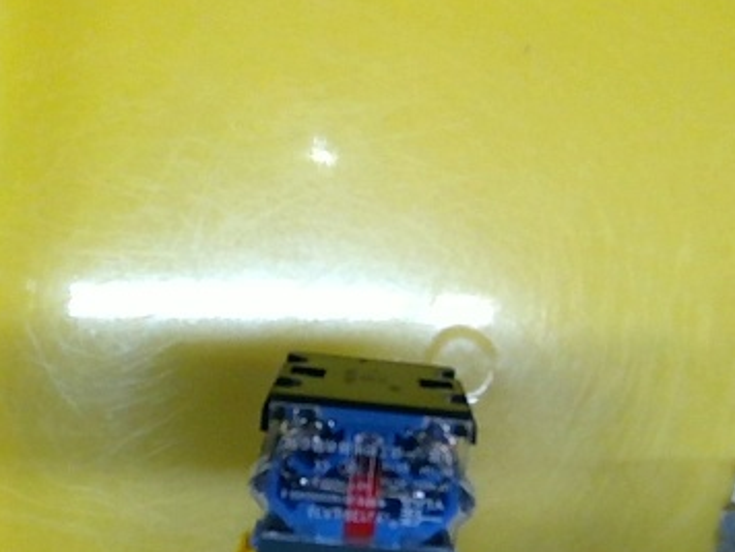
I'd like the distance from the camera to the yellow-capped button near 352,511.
I'd say 12.0 cm.
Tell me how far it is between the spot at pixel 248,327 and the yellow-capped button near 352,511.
It comes to 6.2 cm.
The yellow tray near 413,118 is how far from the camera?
About 17.9 cm from the camera.
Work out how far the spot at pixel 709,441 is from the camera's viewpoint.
I'd estimate 17.7 cm.
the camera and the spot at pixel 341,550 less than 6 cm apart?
No.
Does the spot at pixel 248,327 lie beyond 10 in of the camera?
No.
